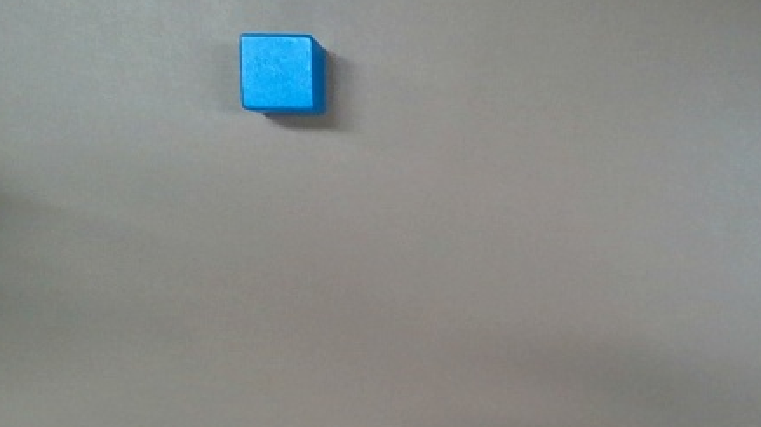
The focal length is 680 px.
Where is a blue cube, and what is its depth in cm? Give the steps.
Location: (281, 63)
Opposite edges: (241, 74), (324, 74)
Apparent size = 324 − 241 = 83 px
Real size ≈ 5.6 cm
Depth = focal length × real size ÷ apparent size = 680 × 5.6 ÷ 83 = 45.9 cm
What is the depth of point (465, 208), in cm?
51.3
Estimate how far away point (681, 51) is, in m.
0.488
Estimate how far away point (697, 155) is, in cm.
50.2
